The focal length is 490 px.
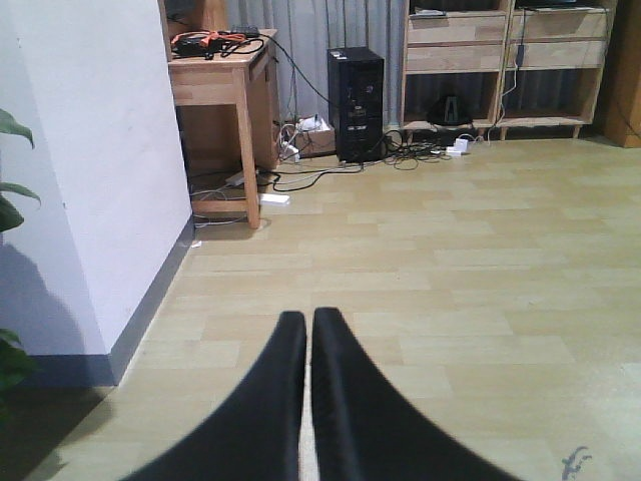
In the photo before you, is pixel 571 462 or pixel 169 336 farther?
pixel 169 336

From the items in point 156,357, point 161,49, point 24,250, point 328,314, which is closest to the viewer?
point 328,314

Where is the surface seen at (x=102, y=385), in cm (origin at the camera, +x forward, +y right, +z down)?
(138.6, -57.4, 45.9)

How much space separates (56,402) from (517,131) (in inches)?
122.45

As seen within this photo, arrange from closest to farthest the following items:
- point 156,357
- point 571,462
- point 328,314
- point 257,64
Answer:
point 328,314 < point 571,462 < point 156,357 < point 257,64

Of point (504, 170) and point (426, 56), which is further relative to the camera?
point (426, 56)

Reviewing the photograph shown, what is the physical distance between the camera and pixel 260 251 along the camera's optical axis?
204.3 centimetres

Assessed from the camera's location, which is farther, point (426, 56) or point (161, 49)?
point (426, 56)

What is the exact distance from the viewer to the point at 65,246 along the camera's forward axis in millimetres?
1202

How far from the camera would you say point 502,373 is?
136.7 centimetres

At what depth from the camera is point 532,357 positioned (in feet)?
4.662

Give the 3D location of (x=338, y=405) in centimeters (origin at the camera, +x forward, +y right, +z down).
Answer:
(8.2, 0.5, 3.0)

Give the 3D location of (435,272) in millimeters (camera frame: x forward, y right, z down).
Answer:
(1841, 467, 193)

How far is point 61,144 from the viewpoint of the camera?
1.154 metres

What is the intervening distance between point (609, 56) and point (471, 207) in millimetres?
1638

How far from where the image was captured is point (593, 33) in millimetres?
2879

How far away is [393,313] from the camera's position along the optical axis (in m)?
1.627

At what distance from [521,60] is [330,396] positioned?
327.1 centimetres

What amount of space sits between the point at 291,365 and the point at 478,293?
173.6 cm

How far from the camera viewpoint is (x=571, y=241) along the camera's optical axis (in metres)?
2.016

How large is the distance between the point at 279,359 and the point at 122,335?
4.830ft

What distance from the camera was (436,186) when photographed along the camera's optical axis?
2585mm

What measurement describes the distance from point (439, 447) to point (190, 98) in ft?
6.725
